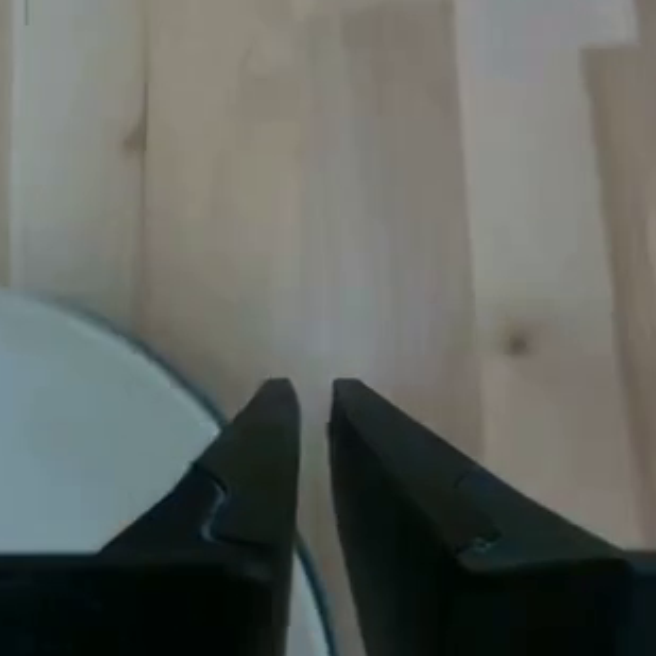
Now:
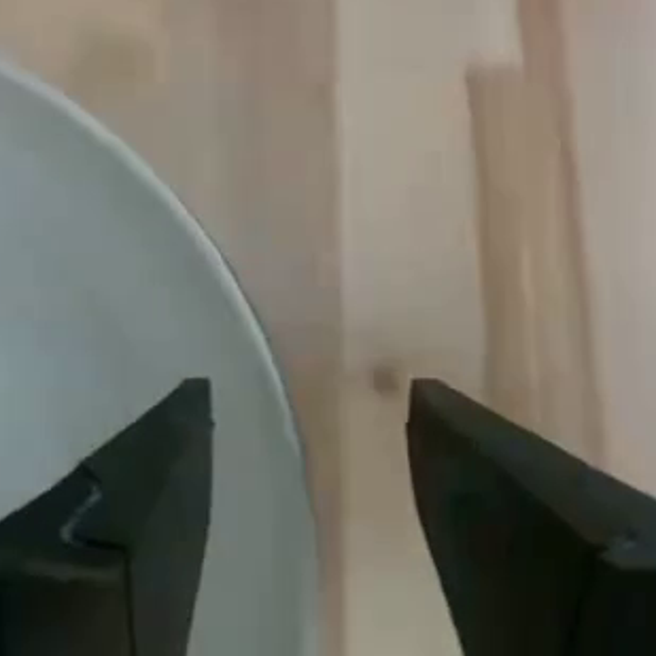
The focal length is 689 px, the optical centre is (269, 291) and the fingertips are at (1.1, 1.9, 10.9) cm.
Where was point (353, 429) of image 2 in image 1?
[490, 395]
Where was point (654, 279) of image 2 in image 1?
out of view
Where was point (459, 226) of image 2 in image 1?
[583, 200]
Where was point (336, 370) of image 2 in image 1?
[471, 346]
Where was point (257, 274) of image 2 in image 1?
[398, 275]
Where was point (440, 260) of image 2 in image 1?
[567, 237]
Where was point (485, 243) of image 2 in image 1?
[609, 216]
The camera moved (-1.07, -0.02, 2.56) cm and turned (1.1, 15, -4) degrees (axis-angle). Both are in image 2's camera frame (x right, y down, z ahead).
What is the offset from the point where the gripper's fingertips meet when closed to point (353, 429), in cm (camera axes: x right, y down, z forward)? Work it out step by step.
Same point in image 1: (490, 395)
Lens distortion: small
With the camera's turn undone = (490, 395) rotated by (-1.1, -15, 4) degrees = (295, 412)
Disparity in x = 295 − 353 = -58 px
Pixels from centre = 295 − 269 = 26 px
Depth = (focal length × move right − pixels from centre × move ahead) / disparity = (689 × (-1.07) − 26 × 2.56) / (-58) = (-737.23 − 66.56) / (-58) = -803.79 / (-58) = 13.9 cm
Right of the camera = (x − centre x) × depth / focal length = (353 − 269) × 13.9 / 689 = 1.7 cm
Down from the camera = (y − centre y) × depth / focal length = (429 − 291) × 13.9 / 689 = 2.8 cm
Offset = (right, down, depth) − fingertips = (1.7, 2.8, 13.9) − (1.1, 1.9, 10.9) = (0.6, 0.9, 3.0) cm
Is that point where the fingertips would close? no
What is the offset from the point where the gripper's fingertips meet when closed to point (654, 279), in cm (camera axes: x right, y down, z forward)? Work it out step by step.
Same point in image 1: out of view, so can't triangulate
Estimated depth ≈ 15.1 cm
Right of the camera = (x − centre x) × depth / focal length = (654 − 269) × 15.1 / 689 = 8.4 cm
Down from the camera = (y − centre y) × depth / focal length = (279 − 291) × 15.1 / 689 = -0.3 cm
Offset = (right, down, depth) − fingertips = (8.4, -0.3, 15.1) − (1.1, 1.9, 10.9) = (7.3, -2.2, 4.2) cm
Is that point where the fingertips would close? no
